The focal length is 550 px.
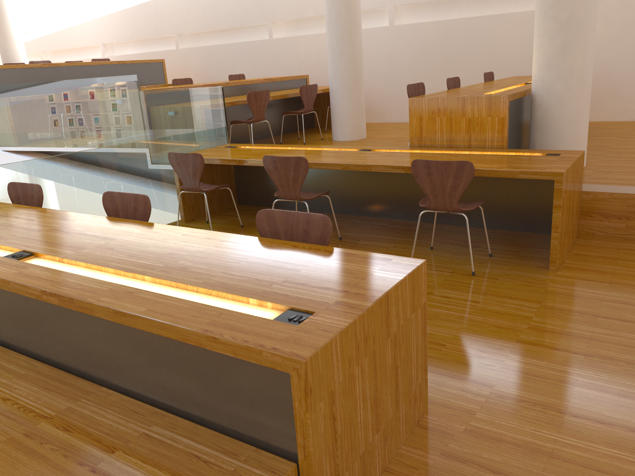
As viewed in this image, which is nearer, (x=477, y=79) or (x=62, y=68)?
(x=477, y=79)

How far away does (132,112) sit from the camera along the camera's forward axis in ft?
19.4

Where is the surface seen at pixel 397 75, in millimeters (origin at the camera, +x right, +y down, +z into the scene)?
(1177, -2405, 8125)

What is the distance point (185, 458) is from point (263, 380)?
310 mm

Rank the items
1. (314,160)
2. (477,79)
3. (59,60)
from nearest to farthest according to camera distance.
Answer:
(314,160) → (477,79) → (59,60)

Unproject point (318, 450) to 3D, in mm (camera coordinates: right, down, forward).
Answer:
(2, 544, 1408)

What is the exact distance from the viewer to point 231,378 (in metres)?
1.49

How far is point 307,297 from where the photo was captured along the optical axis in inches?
65.4

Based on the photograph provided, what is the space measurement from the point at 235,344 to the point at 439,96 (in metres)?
3.34

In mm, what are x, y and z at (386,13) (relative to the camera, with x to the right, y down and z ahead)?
(1018, -3331, 8172)

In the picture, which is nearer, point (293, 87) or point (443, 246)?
point (443, 246)

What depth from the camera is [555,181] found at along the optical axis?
3148mm

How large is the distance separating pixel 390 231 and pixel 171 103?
2782 millimetres

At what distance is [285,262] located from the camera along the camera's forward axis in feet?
6.49

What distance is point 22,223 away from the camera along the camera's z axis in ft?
9.25

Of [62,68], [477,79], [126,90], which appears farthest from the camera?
[62,68]

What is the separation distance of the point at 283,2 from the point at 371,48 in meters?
1.73

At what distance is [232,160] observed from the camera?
4435mm

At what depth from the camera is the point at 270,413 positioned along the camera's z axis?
1.45 m

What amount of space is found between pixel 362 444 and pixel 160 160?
3746 millimetres

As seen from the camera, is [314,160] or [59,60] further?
[59,60]

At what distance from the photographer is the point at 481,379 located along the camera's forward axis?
2.26 metres

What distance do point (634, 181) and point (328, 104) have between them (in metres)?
4.63
